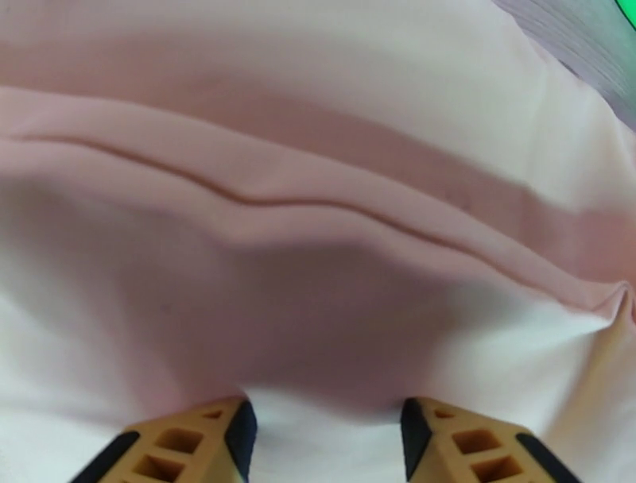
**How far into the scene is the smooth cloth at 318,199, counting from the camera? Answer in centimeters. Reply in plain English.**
The camera is 7.4cm from the smooth cloth at 318,199.

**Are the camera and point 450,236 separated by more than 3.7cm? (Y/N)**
Y

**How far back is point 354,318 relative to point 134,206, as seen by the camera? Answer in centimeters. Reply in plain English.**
By about 2.0cm.

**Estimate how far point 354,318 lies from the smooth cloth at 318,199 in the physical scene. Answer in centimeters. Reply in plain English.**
I'd say 3.1cm.

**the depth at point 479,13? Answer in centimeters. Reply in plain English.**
The depth is 7.6cm.

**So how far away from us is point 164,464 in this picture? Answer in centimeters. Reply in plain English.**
Point 164,464 sits about 5.5cm away.

